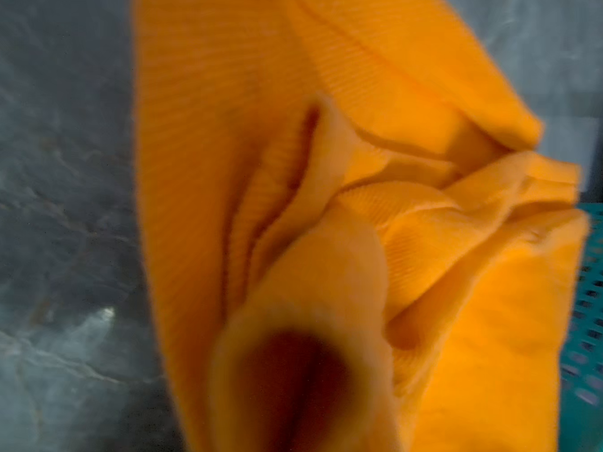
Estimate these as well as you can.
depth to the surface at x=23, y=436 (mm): 97
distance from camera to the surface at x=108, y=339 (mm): 104
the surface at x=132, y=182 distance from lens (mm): 93
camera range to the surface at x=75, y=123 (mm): 80
